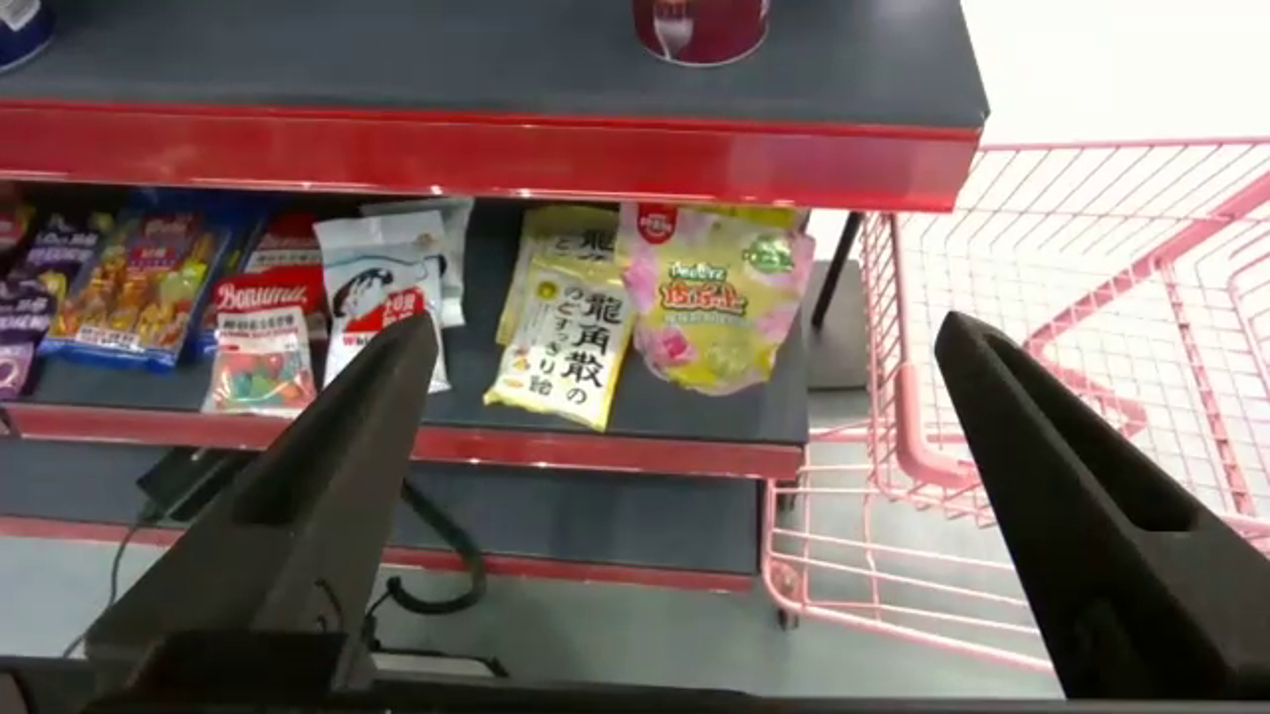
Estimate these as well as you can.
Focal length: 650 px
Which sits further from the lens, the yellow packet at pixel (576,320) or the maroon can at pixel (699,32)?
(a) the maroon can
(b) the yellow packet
(b)
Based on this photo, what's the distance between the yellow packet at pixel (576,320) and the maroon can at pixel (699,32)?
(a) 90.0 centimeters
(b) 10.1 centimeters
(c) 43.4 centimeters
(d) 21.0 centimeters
(c)
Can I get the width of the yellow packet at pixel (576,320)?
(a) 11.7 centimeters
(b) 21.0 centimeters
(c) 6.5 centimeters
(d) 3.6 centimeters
(a)
